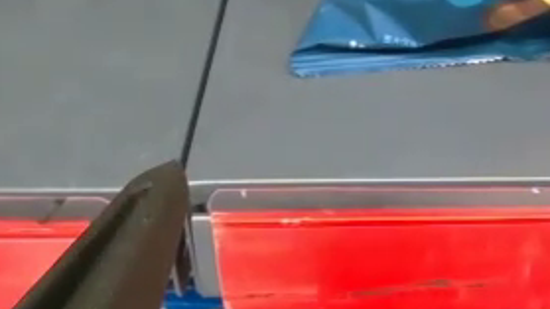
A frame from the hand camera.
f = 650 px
### How far away does point (395, 156) sit from the point where this was shot? Answer in cm. Digits only.
20.1

### How far away does point (217, 97) sit from the point where this was shot? Answer in cm. Digits only.
23.3

### How far away does point (428, 209) sit from the point where this was shot? Answer in cm. Digits only.
18.8

### How far away does point (56, 101) sit from the point where this was shot? Answer in cm. Digits only.
24.4

